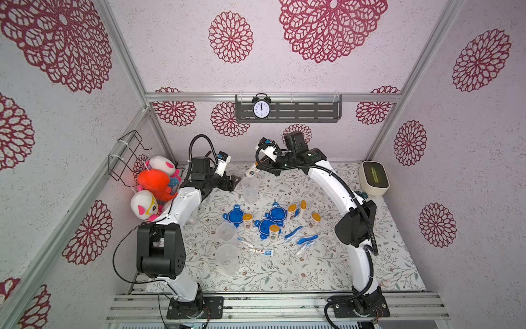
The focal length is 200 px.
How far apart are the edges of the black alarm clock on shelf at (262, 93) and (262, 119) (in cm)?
12.5
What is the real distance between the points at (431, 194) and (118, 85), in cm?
131.1
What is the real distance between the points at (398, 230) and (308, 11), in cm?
98.7
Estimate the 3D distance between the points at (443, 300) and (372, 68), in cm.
96.2
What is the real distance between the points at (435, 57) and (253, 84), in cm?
73.3
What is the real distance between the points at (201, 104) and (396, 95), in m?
0.925
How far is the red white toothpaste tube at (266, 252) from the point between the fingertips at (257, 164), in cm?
37.8
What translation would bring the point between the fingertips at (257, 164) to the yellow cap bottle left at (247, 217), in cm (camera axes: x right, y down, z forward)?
-4.4, 22.4, 2.2
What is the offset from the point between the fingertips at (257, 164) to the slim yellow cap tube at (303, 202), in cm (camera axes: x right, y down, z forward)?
20.4, 16.4, 7.2
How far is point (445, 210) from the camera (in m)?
0.761
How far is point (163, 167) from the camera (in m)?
0.968
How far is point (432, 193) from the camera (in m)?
0.810
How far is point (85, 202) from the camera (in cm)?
60.9
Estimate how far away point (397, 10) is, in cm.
72.3
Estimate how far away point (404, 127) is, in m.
0.978
